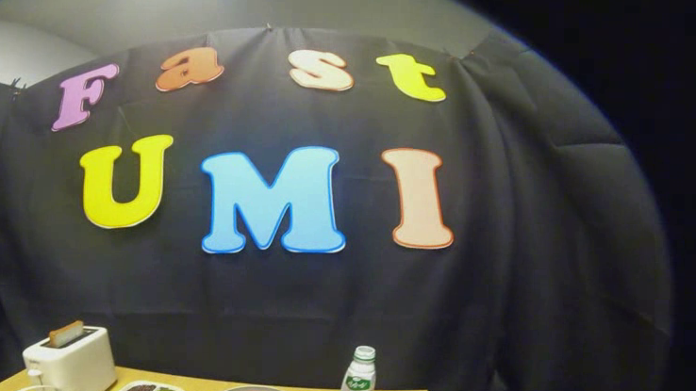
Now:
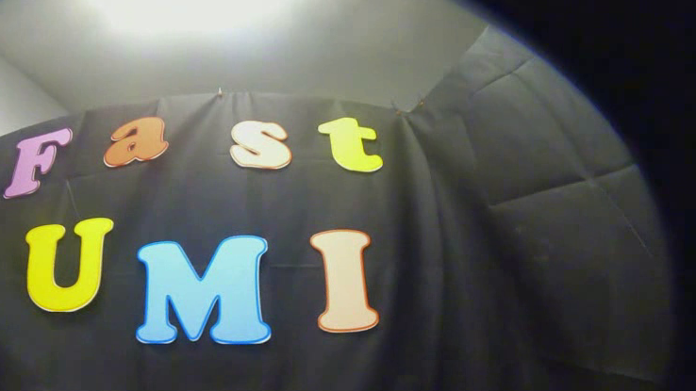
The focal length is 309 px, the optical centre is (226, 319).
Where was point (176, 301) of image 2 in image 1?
[245, 209]
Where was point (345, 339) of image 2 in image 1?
[420, 256]
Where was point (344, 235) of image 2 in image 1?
[415, 154]
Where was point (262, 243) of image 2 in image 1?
[333, 154]
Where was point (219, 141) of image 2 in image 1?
[276, 66]
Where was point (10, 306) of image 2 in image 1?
[65, 230]
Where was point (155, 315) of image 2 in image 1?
[221, 224]
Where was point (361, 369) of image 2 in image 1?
[435, 290]
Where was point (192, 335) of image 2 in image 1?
[262, 244]
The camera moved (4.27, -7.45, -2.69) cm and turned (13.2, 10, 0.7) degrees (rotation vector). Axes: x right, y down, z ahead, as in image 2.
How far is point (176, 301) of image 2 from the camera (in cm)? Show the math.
In image 1: (245, 209)
Lens distortion: too large to triangulate
Estimated depth ≈ 77.7 cm
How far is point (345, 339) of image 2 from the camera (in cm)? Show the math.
In image 1: (420, 256)
Lens distortion: too large to triangulate
Estimated depth ≈ 74.4 cm
